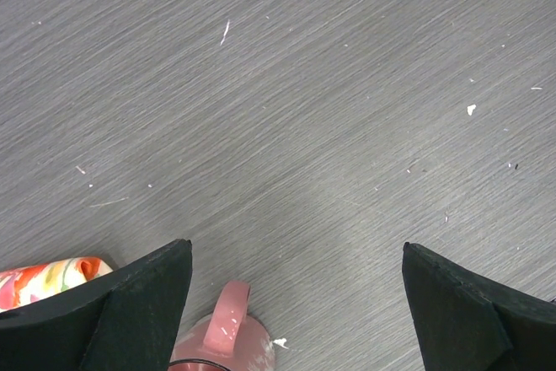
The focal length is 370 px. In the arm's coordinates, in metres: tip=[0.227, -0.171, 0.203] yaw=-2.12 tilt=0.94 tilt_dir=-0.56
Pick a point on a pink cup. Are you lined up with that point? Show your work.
Pink cup: at (221, 366)
Where the gripper would land, going straight down: (298, 238)
Gap right in the image ≈ -0.045 m
Gap up in the image ≈ -0.073 m
Image right, in the arm's axes = (cos(yaw), sin(yaw)) = (cos(-2.12), sin(-2.12)) = (-0.522, -0.853)
Image up, in the arm's axes = (-sin(yaw), cos(yaw)) = (0.853, -0.522)
Move = gap right × image right + gap up × image up = -0.045 × (-0.522, -0.853) + (-0.073) × (0.853, -0.522) = (-0.039, 0.076) m
Target = tip + move = (0.227, -0.171) + (-0.039, 0.076) = (0.188, -0.095) m
Distance to move = √((-0.039)² + 0.076²) = 0.085 m
Lined up (within 0.02 m)? 0.085 ≥ 0.02, so no
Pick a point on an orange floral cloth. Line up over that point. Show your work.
Orange floral cloth: at (13, 288)
Where the gripper would land, going straight down: (298, 238)
Gap right in the image ≈ -0.231 m
Gap up in the image ≈ -0.039 m
Image right, in the arm's axes = (cos(yaw), sin(yaw)) = (cos(-2.12), sin(-2.12)) = (-0.522, -0.853)
Image up, in the arm's axes = (-sin(yaw), cos(yaw)) = (0.853, -0.522)
Move = gap right × image right + gap up × image up = -0.231 × (-0.522, -0.853) + (-0.039) × (0.853, -0.522) = (0.087, 0.217) m
Target = tip + move = (0.227, -0.171) + (0.087, 0.217) = (0.314, 0.046) m
Distance to move = √(0.087² + 0.217²) = 0.234 m
Lined up before the move (within 0.02 m)? 0.234 ≥ 0.02, so no
